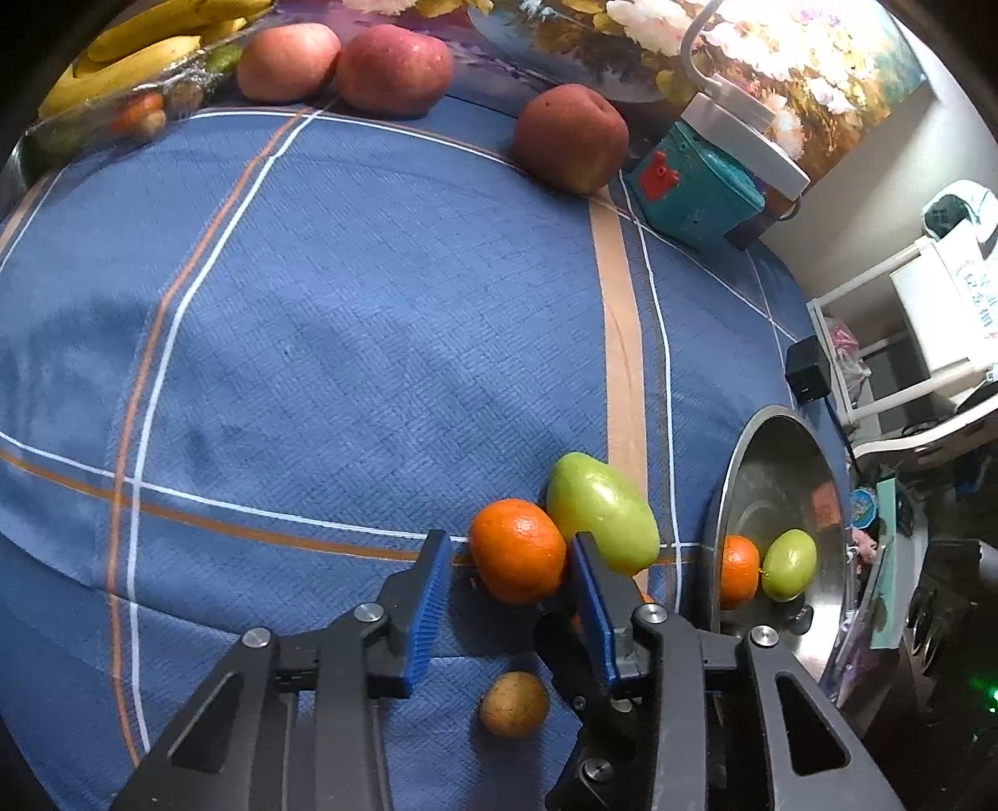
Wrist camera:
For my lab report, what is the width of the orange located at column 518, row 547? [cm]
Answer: ~2.8 centimetres
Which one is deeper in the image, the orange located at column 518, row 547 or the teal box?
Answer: the teal box
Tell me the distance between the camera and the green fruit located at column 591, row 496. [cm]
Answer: ~13.0 centimetres
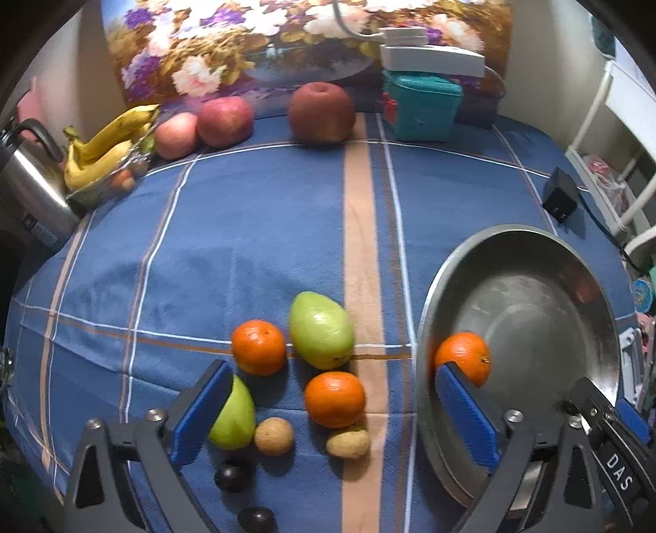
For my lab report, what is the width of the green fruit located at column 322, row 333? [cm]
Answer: ~3.9 centimetres
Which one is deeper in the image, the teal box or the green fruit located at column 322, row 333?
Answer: the teal box
